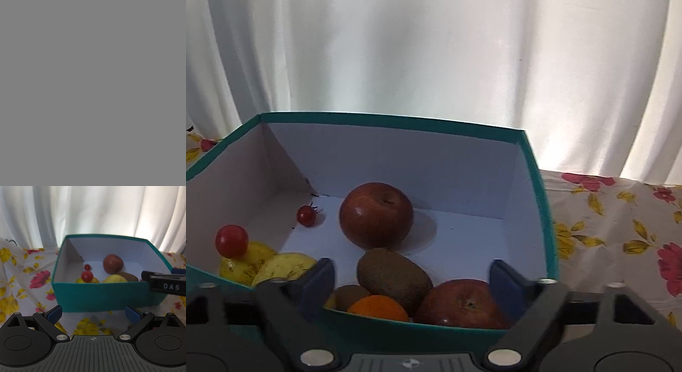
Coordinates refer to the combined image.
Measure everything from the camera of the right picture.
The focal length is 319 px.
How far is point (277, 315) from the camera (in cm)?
7.1
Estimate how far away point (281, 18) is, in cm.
34.6
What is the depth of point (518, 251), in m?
0.25
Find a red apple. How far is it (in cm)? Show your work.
Position in the image: (376, 215)
Endpoints: (338, 216), (414, 216)
Span in pixels = 414 - 338 = 76 px
Real span ~ 6.9 cm
Distance from the camera = focal length * real span / span in pixels = 319 * 6.9 / 76 = 29.0 cm
